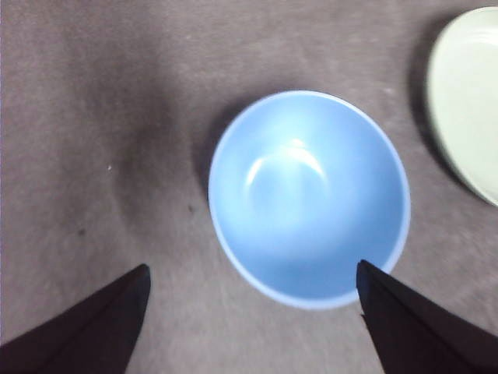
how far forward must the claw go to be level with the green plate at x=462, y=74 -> Around 24.8 centimeters to go.
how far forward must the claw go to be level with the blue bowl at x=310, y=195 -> Around 15.3 centimeters to go.
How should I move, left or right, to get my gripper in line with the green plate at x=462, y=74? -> Easy: right.
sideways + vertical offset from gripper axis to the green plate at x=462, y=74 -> Shift 19.6 centimeters to the right and 5.4 centimeters up.
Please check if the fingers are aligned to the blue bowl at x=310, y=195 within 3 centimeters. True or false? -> false
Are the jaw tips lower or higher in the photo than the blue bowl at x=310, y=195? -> In the photo, the jaw tips appear lower than the blue bowl at x=310, y=195.
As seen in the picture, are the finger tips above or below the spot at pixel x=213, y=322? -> In the picture, the finger tips are above the spot at pixel x=213, y=322.
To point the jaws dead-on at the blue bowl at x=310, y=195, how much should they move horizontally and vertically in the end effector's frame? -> Aligning the claw with the blue bowl at x=310, y=195 in the tool frame takes 4.2 centimeters to the right and 3.2 centimeters down.
